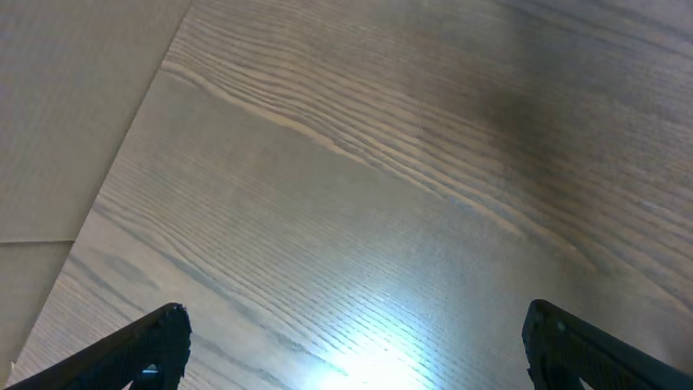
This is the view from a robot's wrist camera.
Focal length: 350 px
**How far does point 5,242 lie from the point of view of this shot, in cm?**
37.0 cm

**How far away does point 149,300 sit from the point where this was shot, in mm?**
391 mm

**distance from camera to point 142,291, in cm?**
39.5 cm

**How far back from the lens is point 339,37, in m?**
0.379 m

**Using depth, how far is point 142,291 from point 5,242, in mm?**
146 mm

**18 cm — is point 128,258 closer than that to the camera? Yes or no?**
no

